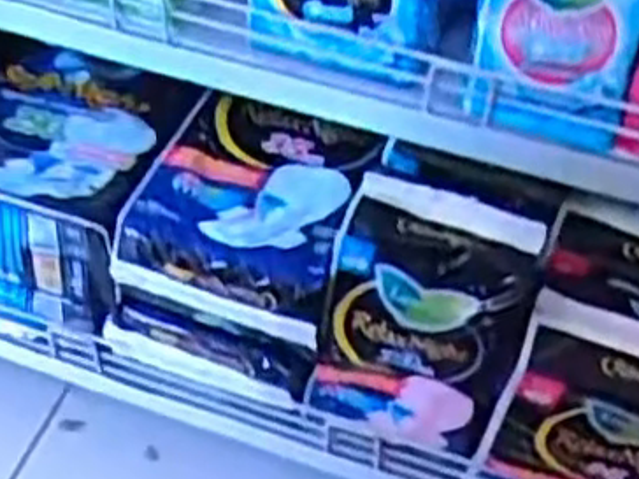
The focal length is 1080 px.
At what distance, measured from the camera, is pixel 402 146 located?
2.412 ft

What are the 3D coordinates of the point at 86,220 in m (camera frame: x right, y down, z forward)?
(-0.160, -0.013, 0.735)

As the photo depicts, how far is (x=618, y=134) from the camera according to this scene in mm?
684

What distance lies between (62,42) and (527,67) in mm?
336

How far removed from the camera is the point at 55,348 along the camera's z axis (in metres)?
0.84

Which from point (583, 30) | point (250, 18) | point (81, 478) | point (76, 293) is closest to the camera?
point (583, 30)

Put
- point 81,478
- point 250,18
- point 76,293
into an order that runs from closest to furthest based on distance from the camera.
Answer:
point 250,18
point 76,293
point 81,478

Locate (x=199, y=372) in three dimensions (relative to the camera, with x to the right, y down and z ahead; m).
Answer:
(-0.089, 0.099, 0.798)

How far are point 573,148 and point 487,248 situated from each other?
0.09 meters

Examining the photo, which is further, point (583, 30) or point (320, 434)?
point (320, 434)

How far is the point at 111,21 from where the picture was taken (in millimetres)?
749

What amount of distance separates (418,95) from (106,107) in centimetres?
25.2

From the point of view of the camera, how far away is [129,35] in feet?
2.48

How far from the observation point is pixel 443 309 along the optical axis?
68.5 centimetres

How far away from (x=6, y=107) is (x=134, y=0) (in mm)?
158

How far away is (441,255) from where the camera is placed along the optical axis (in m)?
0.68

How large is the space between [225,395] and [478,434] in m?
0.19

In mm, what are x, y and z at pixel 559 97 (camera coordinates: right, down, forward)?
(147, -88, 673)

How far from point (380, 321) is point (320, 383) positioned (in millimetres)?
81

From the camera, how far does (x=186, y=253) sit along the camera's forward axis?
2.357ft

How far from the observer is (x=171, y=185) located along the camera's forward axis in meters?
0.73

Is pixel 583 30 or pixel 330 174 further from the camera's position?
pixel 330 174
